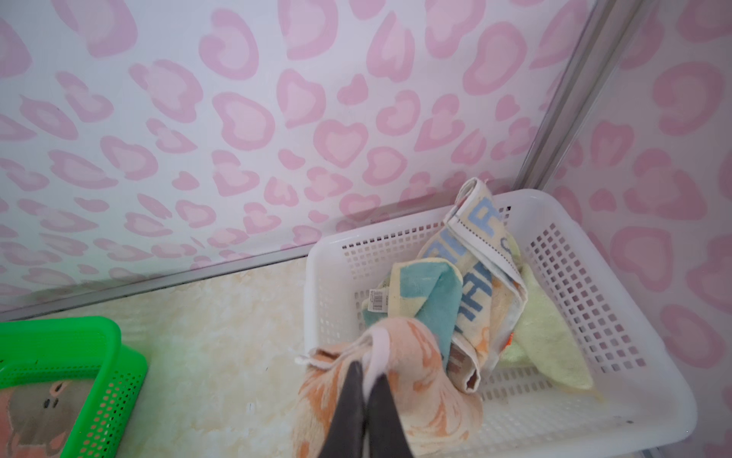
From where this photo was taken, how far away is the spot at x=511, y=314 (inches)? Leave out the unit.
12.8
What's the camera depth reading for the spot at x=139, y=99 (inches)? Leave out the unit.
10.9
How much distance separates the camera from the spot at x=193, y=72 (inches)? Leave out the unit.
10.4
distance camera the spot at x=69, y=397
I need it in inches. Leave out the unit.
15.4
